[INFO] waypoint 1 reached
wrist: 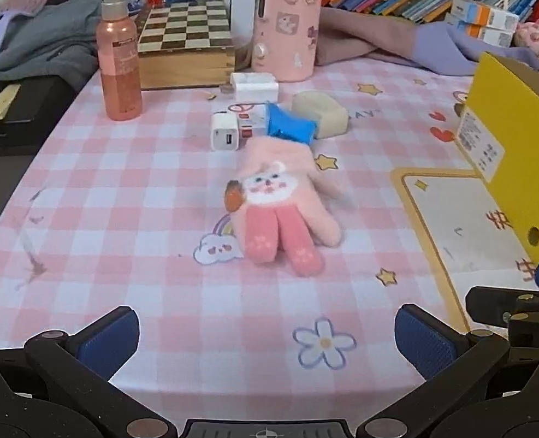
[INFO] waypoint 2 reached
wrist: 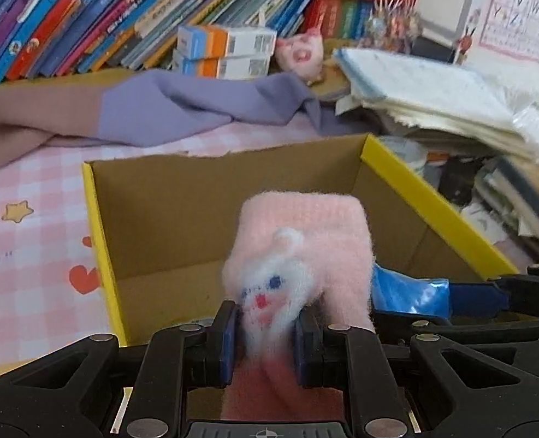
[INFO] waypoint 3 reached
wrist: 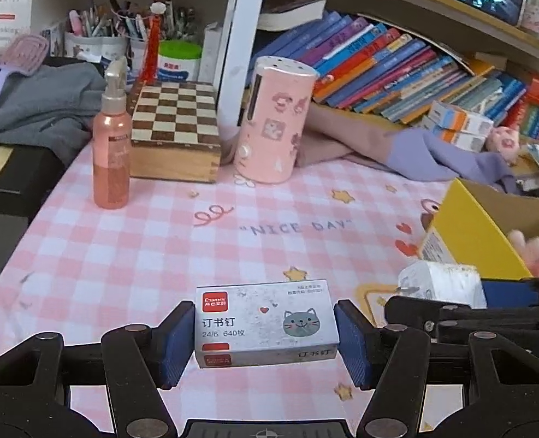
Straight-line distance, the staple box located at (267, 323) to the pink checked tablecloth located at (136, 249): 0.305m.
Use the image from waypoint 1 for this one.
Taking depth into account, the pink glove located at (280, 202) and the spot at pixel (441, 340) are 0.218m apart.
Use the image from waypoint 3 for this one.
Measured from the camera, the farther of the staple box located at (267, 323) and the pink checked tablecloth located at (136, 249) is the pink checked tablecloth.
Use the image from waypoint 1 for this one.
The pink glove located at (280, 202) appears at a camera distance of 0.313m.
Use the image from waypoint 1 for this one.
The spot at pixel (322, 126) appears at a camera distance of 0.417m.
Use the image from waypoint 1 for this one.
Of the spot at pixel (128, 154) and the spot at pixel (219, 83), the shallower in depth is the spot at pixel (128, 154).
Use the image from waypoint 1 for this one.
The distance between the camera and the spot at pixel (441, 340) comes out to 0.103m.
